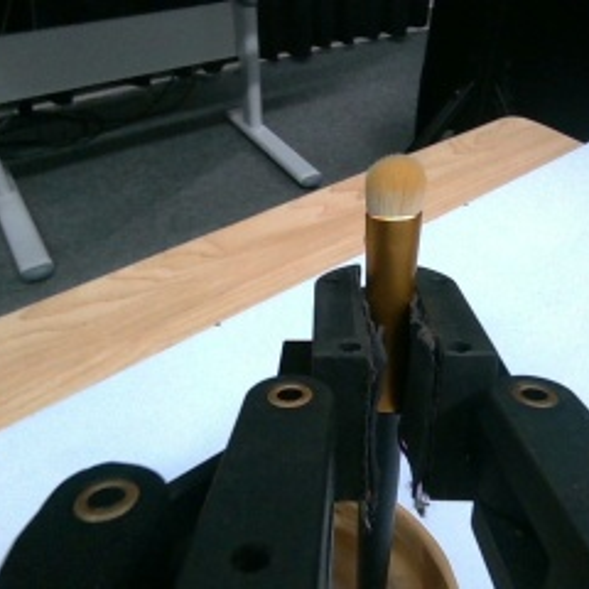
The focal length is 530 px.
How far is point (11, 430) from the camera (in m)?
0.238
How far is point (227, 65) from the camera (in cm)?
211.1
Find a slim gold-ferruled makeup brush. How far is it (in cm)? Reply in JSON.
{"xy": [393, 187], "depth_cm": 8.9}
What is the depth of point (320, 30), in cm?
218.6
